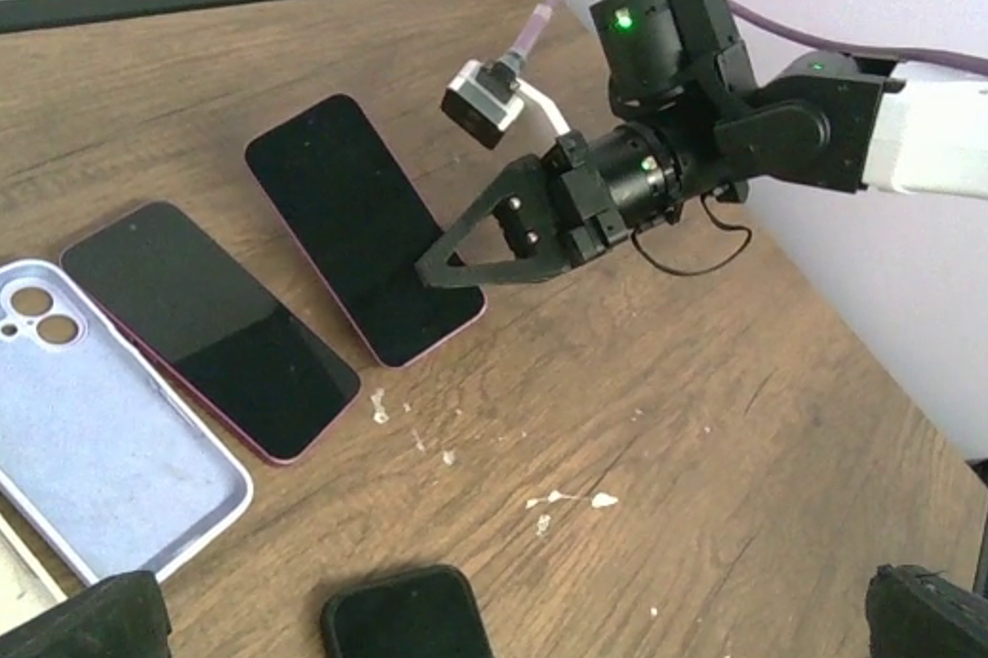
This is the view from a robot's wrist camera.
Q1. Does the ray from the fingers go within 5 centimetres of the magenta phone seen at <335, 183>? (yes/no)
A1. No.

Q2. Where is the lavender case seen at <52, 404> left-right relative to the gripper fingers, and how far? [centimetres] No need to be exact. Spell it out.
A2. Left twenty centimetres.

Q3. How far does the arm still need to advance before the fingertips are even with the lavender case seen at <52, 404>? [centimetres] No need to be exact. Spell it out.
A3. Twenty centimetres.

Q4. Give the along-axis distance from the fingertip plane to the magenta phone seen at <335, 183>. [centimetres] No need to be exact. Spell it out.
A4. Thirty-four centimetres.

